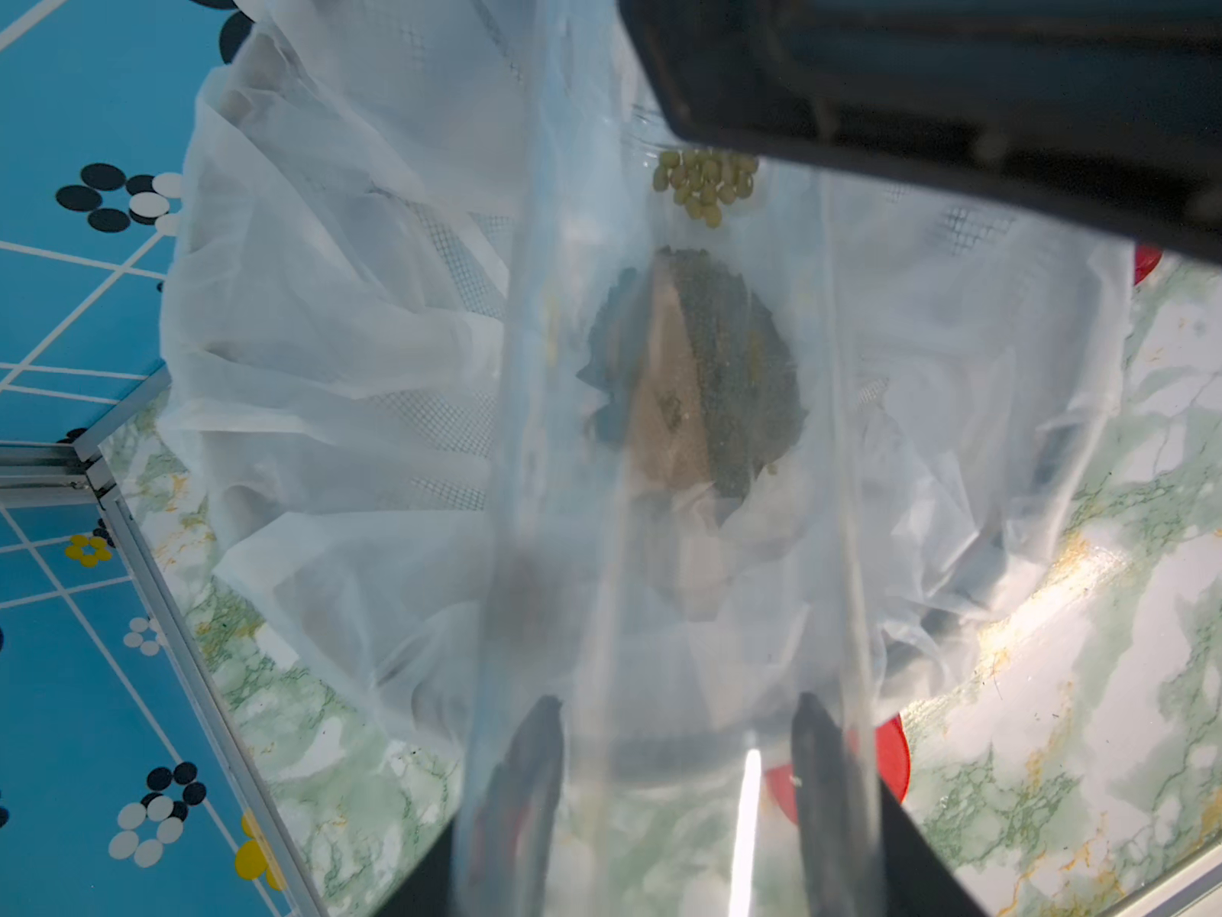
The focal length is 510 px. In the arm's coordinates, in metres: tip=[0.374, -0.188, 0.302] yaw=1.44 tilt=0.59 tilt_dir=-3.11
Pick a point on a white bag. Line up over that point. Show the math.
White bag: at (356, 319)
Spot straight below the gripper: (711, 550)
Error right in the image ≈ -0.112 m
Error up in the image ≈ 0.095 m
Image right, in the arm's axes = (cos(yaw), sin(yaw)) = (cos(1.44), sin(1.44)) = (0.130, 0.991)
Image up, in the arm's axes = (-sin(yaw), cos(yaw)) = (-0.991, 0.130)
Move = error right × image right + error up × image up = -0.112 × (0.130, 0.991) + 0.095 × (-0.991, 0.130) = (-0.109, -0.099) m
New position = tip + move = (0.374, -0.188) + (-0.109, -0.099) = (0.265, -0.287) m
Distance to move = √((-0.109)² + (-0.099)²) = 0.147 m
Lined up to begin with (within 0.02 m)? 0.147 ≥ 0.02, so no
